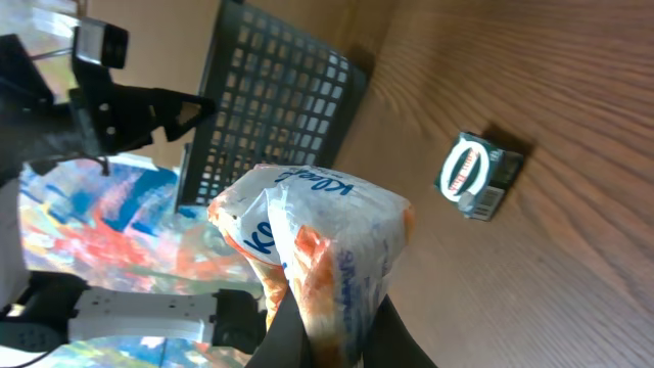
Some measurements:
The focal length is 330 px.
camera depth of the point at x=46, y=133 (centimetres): 34.4
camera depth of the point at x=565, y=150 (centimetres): 23.9
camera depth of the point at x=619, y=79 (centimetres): 21.7
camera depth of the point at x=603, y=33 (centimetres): 23.4
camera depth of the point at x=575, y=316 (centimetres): 20.8
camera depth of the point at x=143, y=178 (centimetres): 99.2
